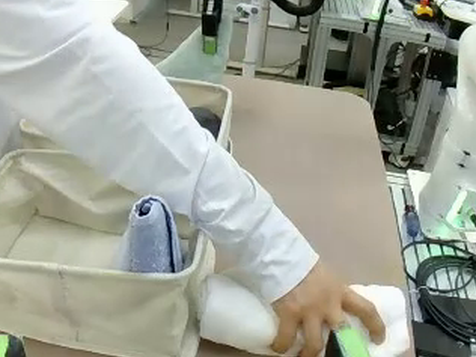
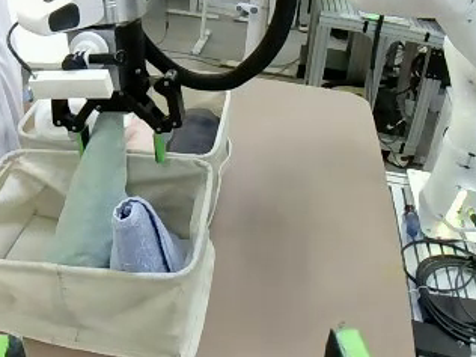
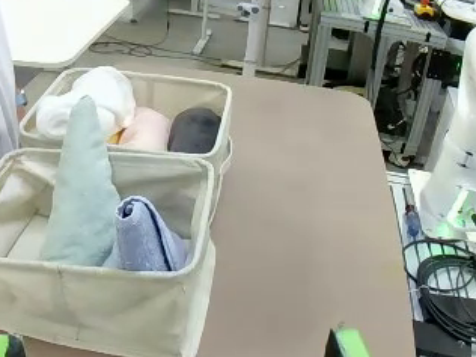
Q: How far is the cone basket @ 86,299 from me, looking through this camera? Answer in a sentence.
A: It's 0.527 m away.
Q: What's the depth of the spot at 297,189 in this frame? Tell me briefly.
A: Estimated at 0.888 m.
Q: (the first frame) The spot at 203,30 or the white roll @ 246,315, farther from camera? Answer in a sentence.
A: The spot at 203,30 is further away.
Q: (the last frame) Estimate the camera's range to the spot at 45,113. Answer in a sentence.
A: The camera is 0.692 m from the spot at 45,113.
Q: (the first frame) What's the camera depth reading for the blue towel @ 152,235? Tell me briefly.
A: Estimated at 0.483 m.
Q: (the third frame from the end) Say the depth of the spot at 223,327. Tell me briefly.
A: 0.574 m, roughly.
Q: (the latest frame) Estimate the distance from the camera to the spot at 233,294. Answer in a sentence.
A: It's roughly 0.679 m from the lens.
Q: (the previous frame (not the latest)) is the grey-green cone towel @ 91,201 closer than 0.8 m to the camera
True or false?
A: True
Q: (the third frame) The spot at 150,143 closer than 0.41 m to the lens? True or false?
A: False
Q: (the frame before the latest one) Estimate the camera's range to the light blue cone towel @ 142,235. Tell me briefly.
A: Roughly 0.483 m.
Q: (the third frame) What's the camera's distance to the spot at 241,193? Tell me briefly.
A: Somewhere near 0.859 m.
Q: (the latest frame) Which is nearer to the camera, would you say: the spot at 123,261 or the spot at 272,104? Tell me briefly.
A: the spot at 123,261
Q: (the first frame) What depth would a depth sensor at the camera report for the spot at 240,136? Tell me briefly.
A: About 1.011 m.
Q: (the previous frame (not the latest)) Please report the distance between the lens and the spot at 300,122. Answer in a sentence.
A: Its depth is about 1.078 m.
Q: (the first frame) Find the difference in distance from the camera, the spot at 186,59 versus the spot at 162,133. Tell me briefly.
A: 0.526 m more distance.
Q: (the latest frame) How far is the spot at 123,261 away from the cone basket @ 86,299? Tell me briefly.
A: Roughly 0.061 m in a straight line.
